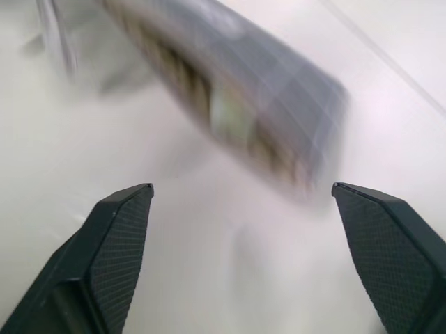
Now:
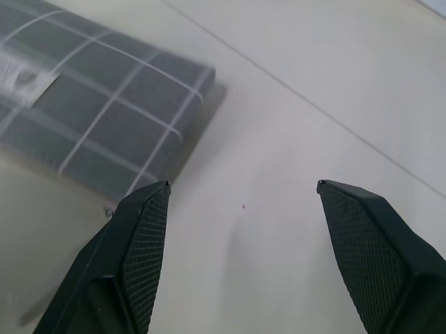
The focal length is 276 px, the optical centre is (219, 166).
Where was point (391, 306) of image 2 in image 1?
on the gripper
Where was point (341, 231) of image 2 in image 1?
on the gripper
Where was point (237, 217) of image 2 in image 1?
hidden
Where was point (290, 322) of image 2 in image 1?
hidden
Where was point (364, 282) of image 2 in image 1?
on the gripper
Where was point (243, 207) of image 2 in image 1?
hidden
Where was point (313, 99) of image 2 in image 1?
[442, 106]
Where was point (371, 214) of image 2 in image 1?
on the gripper
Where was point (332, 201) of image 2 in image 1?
on the gripper
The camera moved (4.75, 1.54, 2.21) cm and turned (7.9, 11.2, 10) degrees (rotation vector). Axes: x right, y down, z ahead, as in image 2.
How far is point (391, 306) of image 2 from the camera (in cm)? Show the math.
In image 1: it moves with the camera, so can't triangulate
Depth ~ 6.1 cm
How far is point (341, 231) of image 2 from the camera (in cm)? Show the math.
In image 1: it moves with the camera, so can't triangulate
Depth ~ 8.5 cm
